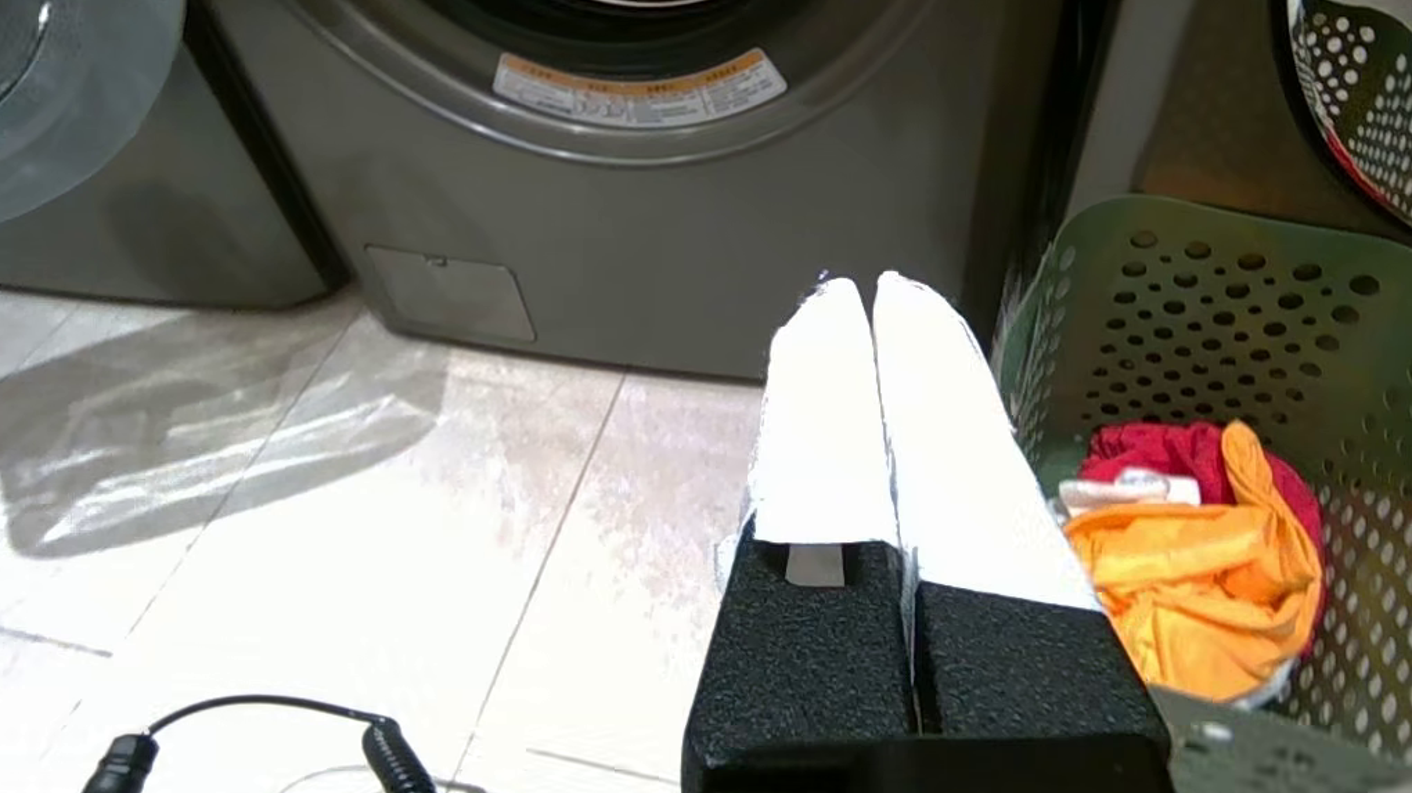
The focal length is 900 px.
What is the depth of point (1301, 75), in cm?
56.4
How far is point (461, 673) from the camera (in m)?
0.781
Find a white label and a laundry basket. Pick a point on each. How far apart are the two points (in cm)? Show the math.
White label: pixel (684, 100), depth ≈ 74.3 cm
Laundry basket: pixel (1207, 314), depth ≈ 73.1 cm
Gap across the image ≈ 46.5 cm
Depth gap = 74.3 − 73.1 = 1.2 cm
Distance = √(gap across the image² + depth gap²) = √(46.5² + 1.2²) = 46.5 cm
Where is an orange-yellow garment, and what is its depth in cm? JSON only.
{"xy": [1207, 570], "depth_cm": 64.2}
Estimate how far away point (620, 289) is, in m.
0.892
